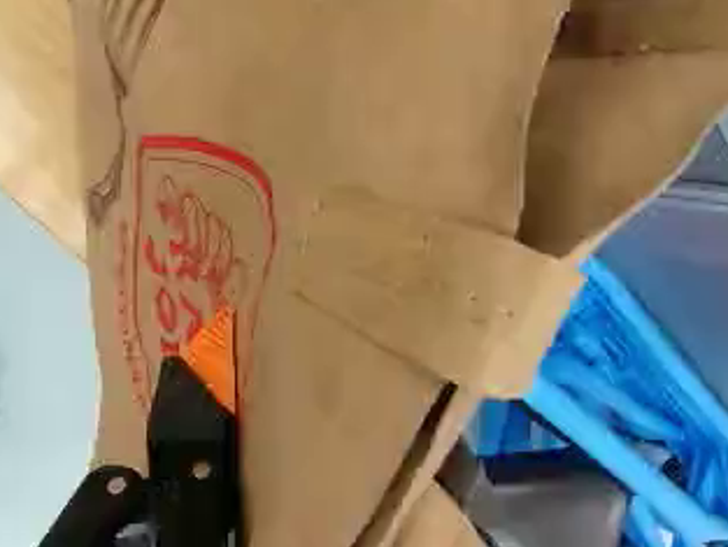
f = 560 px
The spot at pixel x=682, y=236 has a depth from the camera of 1096 mm.
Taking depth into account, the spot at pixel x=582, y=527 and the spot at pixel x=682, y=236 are 582 mm apart.
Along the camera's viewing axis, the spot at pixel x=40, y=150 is 383 mm out.
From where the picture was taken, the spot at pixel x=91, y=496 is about 111 mm away.
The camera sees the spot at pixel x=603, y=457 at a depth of 1106 mm.
